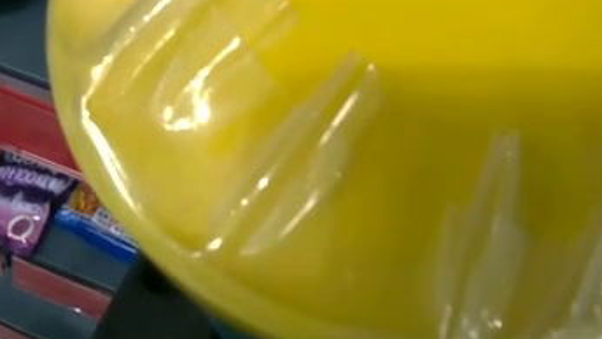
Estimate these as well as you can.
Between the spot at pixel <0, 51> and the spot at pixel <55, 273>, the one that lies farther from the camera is the spot at pixel <55, 273>.
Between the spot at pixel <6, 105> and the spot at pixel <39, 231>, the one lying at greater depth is the spot at pixel <39, 231>.
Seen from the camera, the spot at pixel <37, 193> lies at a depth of 70.1cm.
